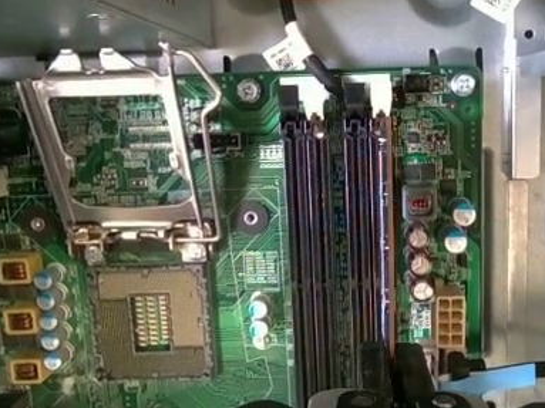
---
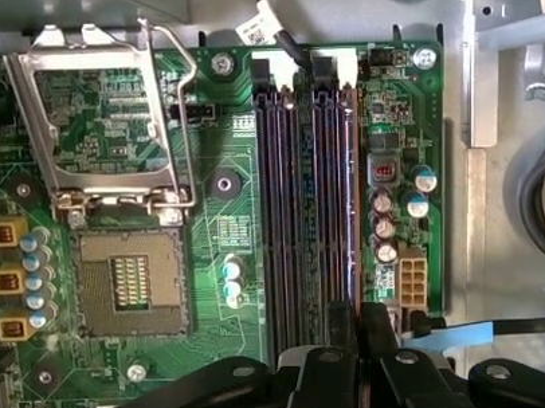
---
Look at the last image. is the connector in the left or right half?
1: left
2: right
2
